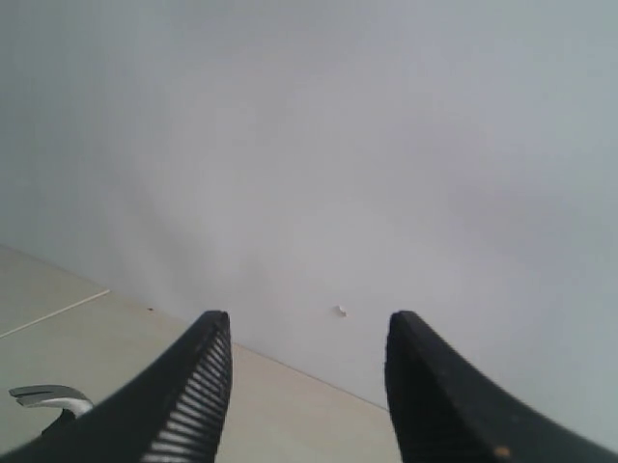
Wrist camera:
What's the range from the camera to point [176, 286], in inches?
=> 31.2 inches, roughly.
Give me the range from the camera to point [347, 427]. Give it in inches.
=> Depth: 24.6 inches.
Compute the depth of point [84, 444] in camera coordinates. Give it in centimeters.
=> 6.4 centimeters or so.
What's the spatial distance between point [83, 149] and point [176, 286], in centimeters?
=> The distance is about 27.8 centimeters.
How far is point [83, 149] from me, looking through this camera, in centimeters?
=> It's about 80.4 centimeters away.
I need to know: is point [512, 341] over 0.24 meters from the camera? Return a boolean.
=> true
